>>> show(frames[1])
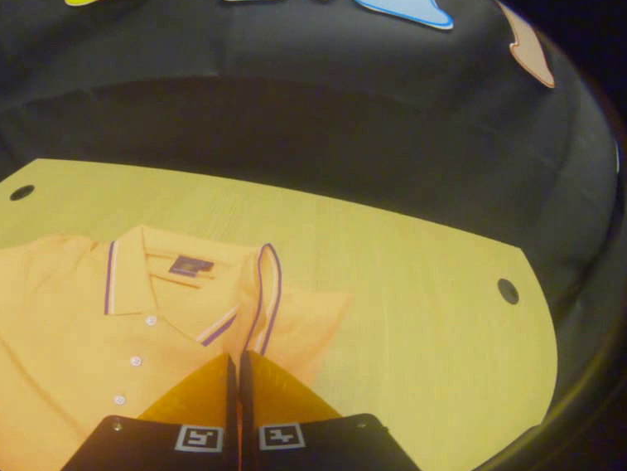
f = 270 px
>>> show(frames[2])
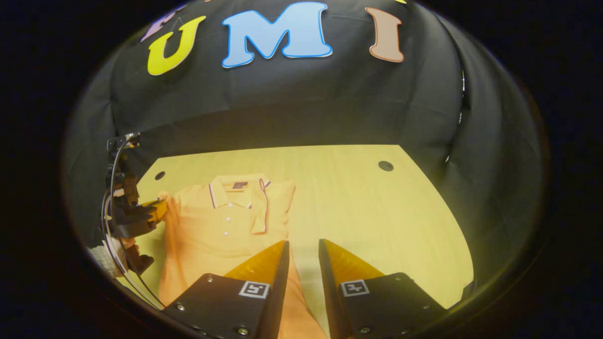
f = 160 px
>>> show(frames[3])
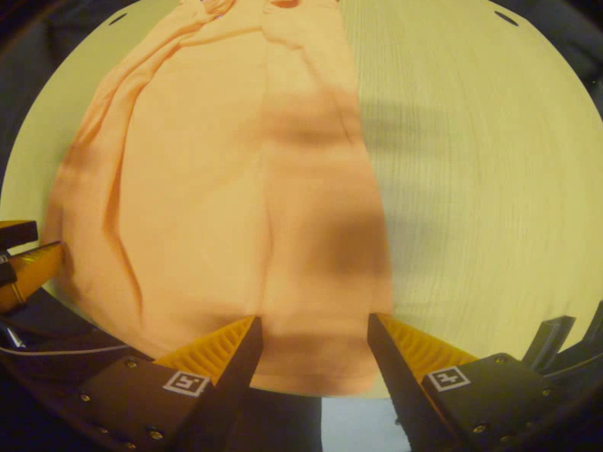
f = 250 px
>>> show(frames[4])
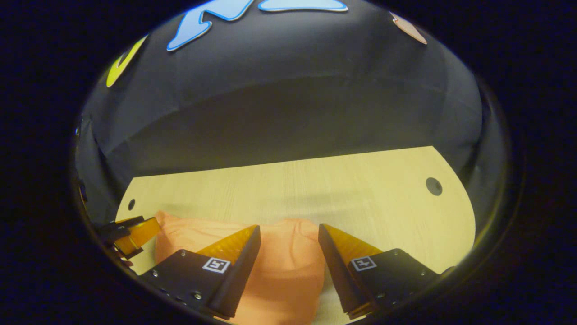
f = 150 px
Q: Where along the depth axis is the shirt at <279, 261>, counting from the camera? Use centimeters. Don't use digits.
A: Sixteen centimetres
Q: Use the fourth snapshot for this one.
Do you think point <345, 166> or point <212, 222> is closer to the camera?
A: Point <212, 222>
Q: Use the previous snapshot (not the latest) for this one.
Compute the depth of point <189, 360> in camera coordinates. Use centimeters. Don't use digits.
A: Nine centimetres
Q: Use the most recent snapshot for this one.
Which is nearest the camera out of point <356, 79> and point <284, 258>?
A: Point <284, 258>
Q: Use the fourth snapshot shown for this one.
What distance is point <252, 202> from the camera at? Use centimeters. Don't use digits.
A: Twenty-five centimetres
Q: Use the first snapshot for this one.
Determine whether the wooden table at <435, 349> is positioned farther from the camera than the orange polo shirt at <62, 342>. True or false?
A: True
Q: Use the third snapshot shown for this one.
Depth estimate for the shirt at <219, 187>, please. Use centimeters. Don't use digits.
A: Fifteen centimetres
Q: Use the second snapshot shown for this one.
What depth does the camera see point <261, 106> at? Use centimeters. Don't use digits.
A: Fifty-one centimetres
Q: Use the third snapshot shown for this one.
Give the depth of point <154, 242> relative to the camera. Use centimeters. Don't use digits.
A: Fifteen centimetres
